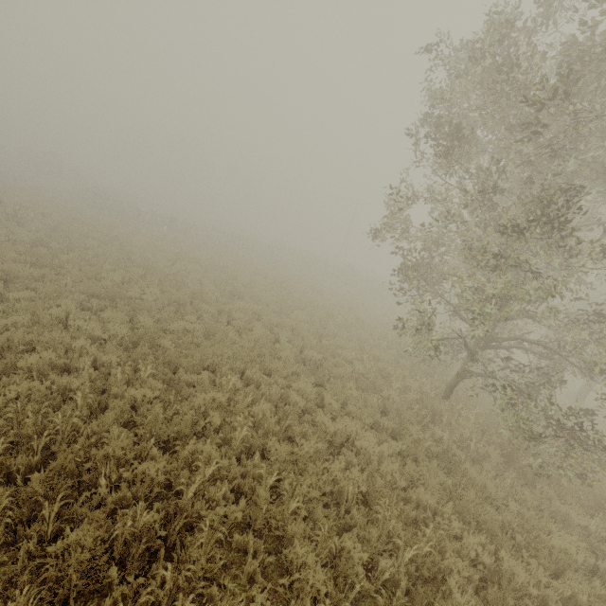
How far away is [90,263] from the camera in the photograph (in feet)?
43.4

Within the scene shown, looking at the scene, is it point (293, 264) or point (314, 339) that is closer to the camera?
point (314, 339)

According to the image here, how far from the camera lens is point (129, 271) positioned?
1381 centimetres

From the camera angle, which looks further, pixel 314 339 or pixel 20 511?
pixel 314 339

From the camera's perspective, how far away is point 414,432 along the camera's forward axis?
7.68m

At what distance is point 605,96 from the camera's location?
6949mm

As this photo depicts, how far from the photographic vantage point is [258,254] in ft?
106

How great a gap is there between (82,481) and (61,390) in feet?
7.43

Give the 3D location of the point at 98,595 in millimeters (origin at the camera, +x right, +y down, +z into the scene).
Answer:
(-2279, 3263, 3385)

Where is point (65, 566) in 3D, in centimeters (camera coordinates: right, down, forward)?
(-253, 281, 323)

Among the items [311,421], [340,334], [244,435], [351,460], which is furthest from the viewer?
[340,334]

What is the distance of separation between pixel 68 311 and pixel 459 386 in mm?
14428

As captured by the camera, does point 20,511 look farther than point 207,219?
No

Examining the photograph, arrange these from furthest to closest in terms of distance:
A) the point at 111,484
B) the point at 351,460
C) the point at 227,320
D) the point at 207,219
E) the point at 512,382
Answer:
the point at 207,219 → the point at 227,320 → the point at 512,382 → the point at 351,460 → the point at 111,484

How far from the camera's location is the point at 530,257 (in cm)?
668

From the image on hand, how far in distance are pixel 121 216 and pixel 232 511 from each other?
30793 mm

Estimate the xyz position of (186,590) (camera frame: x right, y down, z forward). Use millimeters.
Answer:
(-1212, 2979, 3141)

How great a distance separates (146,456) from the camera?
5.10m

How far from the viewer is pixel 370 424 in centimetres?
805

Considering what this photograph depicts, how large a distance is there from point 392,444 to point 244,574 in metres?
4.27

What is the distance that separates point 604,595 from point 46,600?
8.16 m

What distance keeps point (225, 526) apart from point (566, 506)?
24.1ft
